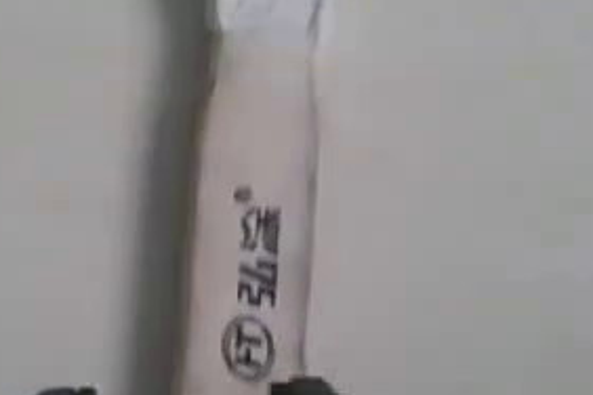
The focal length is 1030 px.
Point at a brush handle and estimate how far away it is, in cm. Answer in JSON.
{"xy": [257, 146], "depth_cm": 20.1}
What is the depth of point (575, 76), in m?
0.211
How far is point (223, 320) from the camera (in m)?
0.202
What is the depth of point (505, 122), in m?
0.211
